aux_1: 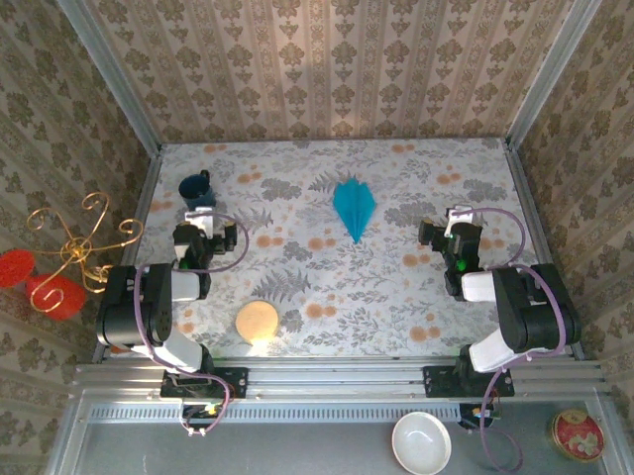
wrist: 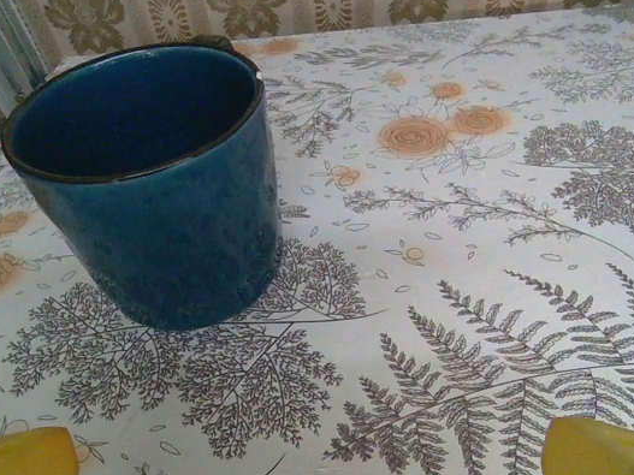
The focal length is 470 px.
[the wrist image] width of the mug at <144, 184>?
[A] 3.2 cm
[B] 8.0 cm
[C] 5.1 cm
B
